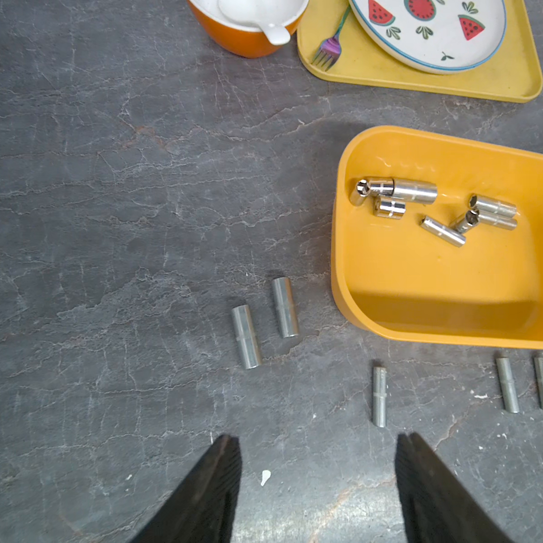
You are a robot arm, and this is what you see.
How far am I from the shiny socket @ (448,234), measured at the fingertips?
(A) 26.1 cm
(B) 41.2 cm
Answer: A
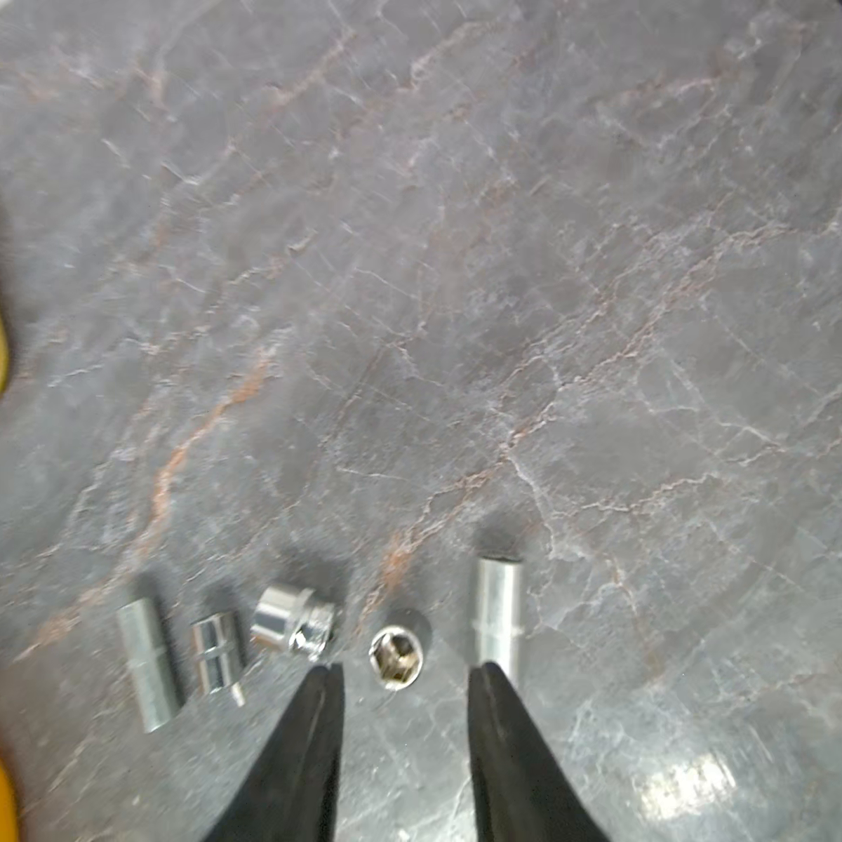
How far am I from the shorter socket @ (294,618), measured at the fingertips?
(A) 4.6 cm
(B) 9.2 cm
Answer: B
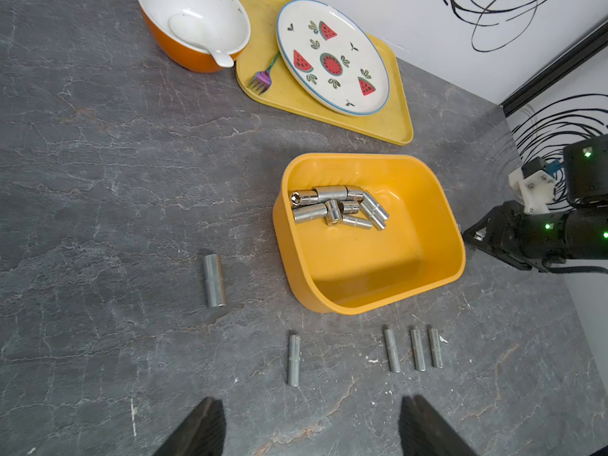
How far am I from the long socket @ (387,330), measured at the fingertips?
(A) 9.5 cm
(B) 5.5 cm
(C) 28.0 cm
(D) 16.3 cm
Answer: C
